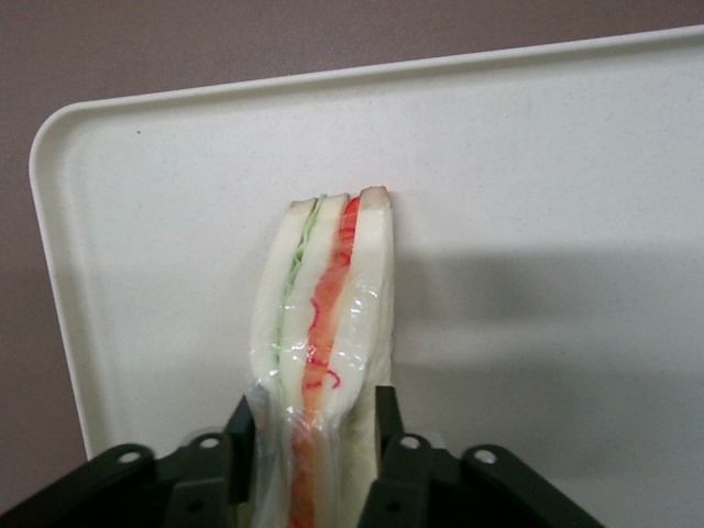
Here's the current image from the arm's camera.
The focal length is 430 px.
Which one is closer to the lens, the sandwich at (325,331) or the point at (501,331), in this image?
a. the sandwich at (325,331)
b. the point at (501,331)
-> a.
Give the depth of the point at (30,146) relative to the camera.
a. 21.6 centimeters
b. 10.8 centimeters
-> a.
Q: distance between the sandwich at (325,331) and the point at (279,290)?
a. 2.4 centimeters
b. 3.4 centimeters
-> a.
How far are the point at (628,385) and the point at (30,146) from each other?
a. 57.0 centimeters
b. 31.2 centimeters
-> b.
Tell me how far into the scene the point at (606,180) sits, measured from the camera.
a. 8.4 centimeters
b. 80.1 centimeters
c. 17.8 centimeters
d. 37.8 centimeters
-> c.
